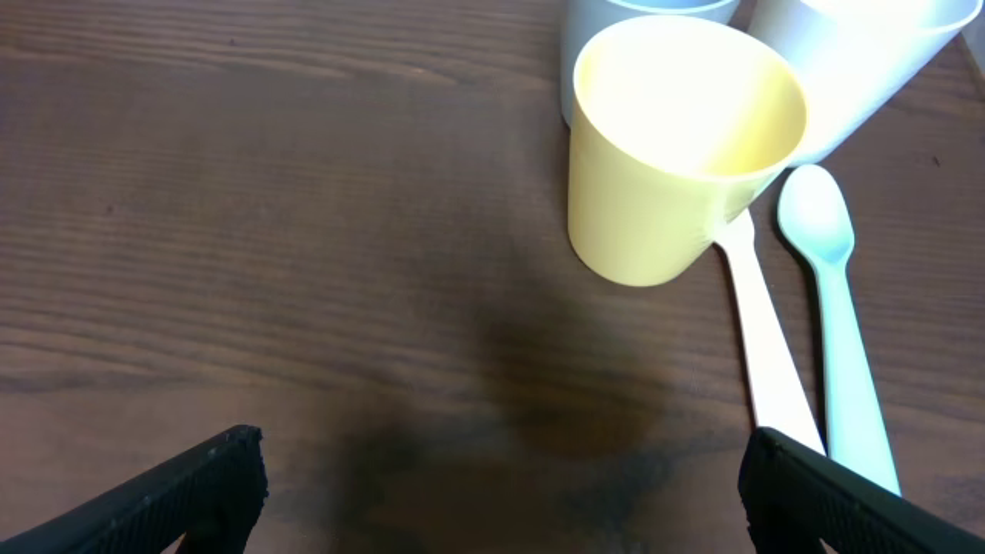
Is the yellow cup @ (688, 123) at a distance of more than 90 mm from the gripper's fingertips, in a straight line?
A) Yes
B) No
A
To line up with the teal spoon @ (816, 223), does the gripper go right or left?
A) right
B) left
A
